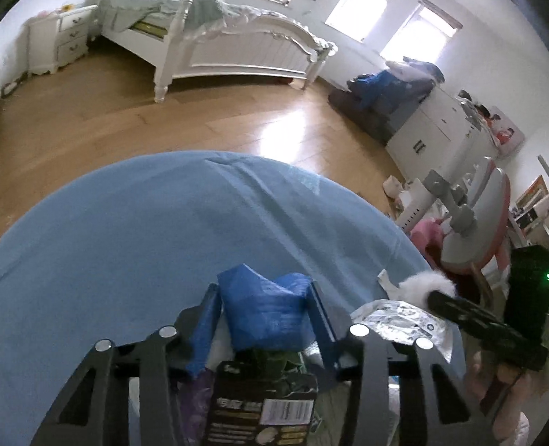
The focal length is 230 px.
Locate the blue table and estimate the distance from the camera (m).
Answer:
[130, 245], 0.113 m

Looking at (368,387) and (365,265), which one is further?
(365,265)

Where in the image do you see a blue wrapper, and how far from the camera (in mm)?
(269, 303), 99 mm

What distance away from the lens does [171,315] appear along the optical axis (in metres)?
0.107

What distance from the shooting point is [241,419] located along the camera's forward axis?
6.3 centimetres

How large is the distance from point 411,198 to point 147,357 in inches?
74.79

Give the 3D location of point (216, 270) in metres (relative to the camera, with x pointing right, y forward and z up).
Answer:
(-0.036, 0.133, -0.029)

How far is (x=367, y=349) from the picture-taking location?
0.207 ft

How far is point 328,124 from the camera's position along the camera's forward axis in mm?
1966

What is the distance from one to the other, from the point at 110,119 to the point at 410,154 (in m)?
2.651

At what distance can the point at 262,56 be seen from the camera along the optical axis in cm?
144.5

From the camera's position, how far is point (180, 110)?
3.716 ft

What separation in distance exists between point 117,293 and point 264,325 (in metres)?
0.081

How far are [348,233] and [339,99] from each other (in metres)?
2.750

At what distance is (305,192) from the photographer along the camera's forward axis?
0.670 ft

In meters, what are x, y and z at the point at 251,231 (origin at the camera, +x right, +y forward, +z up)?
(-0.016, 0.159, -0.006)

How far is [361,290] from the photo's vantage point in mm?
179

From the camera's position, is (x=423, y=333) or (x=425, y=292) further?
(x=425, y=292)

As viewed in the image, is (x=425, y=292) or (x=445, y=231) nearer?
(x=425, y=292)
